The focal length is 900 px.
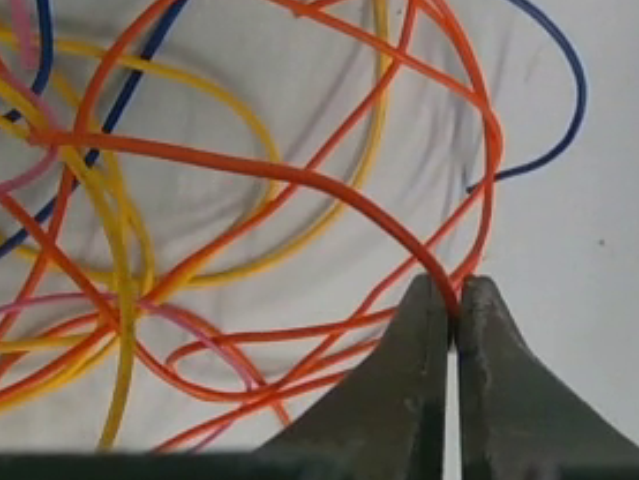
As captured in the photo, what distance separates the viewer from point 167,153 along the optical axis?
0.15 m

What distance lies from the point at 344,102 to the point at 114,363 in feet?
0.23

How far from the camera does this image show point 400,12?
0.19m

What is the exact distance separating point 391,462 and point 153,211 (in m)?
0.12

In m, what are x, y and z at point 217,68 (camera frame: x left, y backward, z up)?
(0.019, -0.175, 0.033)

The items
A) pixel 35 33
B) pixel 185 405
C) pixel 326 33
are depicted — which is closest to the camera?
pixel 35 33

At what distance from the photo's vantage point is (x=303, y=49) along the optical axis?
18.0cm

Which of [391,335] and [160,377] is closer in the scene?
[391,335]

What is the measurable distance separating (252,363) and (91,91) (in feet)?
0.25

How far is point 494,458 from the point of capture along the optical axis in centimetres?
7.6

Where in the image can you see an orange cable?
(409, 231)

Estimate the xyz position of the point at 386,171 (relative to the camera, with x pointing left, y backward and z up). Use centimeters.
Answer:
(-1.5, -20.3, 1.5)

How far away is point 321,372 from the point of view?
22.1 cm

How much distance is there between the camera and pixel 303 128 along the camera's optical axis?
0.620 feet

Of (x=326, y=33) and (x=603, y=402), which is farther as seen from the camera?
(x=603, y=402)

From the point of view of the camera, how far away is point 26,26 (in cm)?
15.7

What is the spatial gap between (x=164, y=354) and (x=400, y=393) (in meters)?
0.11

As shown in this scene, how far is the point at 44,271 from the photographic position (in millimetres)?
178
